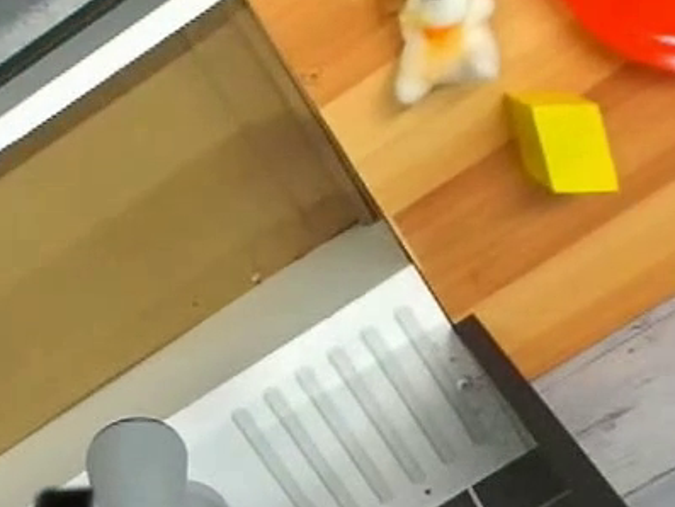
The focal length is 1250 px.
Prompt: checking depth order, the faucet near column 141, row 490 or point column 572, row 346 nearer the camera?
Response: the faucet near column 141, row 490

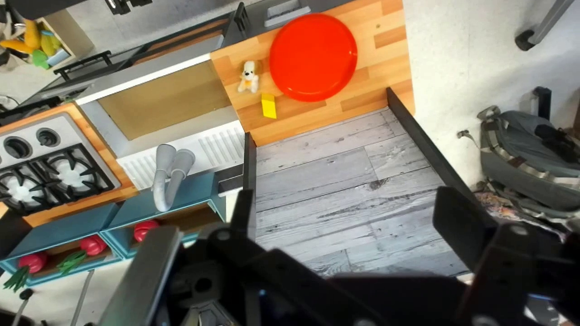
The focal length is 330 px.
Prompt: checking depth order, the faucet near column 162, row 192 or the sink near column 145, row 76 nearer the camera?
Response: the faucet

